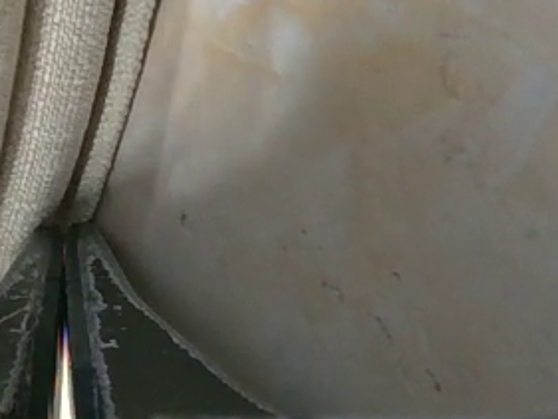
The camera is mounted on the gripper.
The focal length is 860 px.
pixel [521, 0] depth value: 72 mm
deeper of pixel [431, 201] and pixel [0, 157]: Pixel [0, 157]
pixel [2, 233] minus pixel [459, 249] depth: 51 mm
pixel [159, 159] z distance from camera: 123 mm
